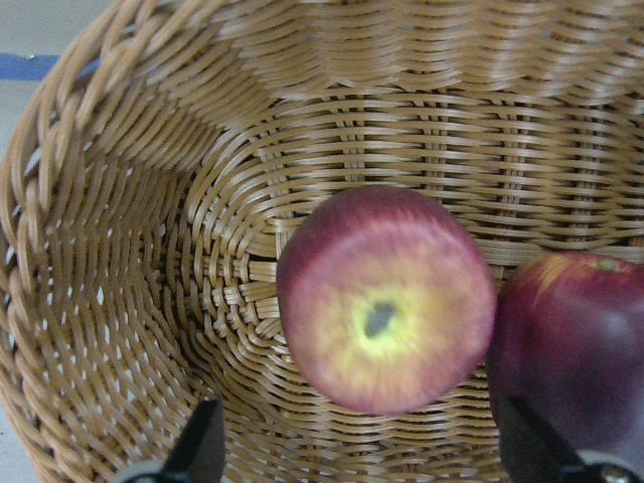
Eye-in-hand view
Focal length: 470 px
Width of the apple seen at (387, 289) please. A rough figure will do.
Approx. 7 centimeters.
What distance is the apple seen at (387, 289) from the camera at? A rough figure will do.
Approx. 14 centimeters.
